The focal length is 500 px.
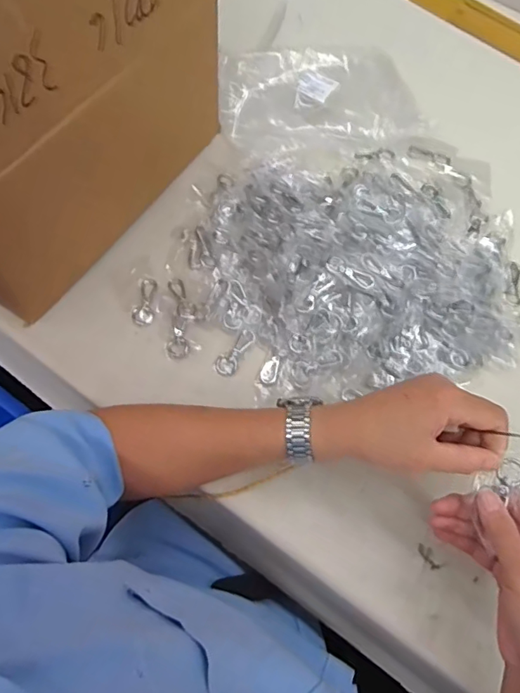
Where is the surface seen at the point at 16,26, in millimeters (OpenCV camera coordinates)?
(-174, -229, 357)

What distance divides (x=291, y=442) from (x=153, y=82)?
0.381m

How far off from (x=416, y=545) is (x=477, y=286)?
0.304 metres

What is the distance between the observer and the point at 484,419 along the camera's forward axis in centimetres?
40.9

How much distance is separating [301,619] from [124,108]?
1.842 feet

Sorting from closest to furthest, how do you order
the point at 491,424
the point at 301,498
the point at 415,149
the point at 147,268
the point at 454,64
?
1. the point at 491,424
2. the point at 301,498
3. the point at 147,268
4. the point at 415,149
5. the point at 454,64

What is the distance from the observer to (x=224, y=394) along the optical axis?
53.7 centimetres

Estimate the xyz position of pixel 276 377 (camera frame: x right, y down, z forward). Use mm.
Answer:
(18, 34, 540)

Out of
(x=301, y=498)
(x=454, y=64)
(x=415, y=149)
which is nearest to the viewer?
(x=301, y=498)

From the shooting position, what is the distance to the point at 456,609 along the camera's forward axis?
46.4 cm

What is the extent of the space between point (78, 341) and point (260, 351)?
202 millimetres

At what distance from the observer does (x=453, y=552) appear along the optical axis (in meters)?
0.483

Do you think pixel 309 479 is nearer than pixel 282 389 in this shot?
Yes

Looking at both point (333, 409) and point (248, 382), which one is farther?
point (248, 382)

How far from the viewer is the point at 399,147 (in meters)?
0.679

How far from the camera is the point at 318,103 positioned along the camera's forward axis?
0.676 m

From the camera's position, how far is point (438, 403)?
402 millimetres

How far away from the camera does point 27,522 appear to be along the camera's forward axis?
0.283 meters

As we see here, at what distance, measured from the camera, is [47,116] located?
1.363 ft

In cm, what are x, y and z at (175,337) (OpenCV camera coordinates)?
(-9.4, -1.0, 55.5)

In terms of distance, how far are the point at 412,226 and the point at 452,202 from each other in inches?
4.02

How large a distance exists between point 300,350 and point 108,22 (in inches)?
13.80

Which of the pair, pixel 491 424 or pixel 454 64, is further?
pixel 454 64
